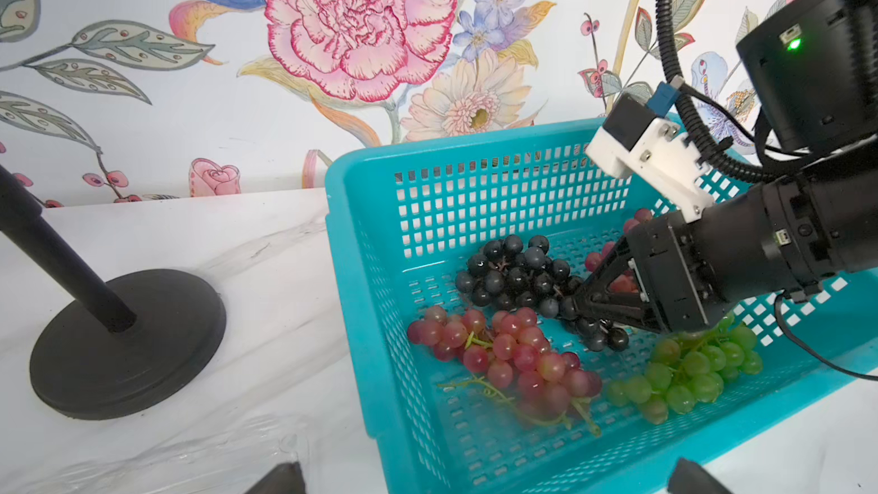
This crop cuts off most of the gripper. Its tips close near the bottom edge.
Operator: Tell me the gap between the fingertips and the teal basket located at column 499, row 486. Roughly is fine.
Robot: 17 centimeters.
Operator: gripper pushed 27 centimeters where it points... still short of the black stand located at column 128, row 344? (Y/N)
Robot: N.
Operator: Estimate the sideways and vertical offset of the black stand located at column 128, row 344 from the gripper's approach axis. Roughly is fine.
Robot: Left: 25 centimeters and down: 7 centimeters.
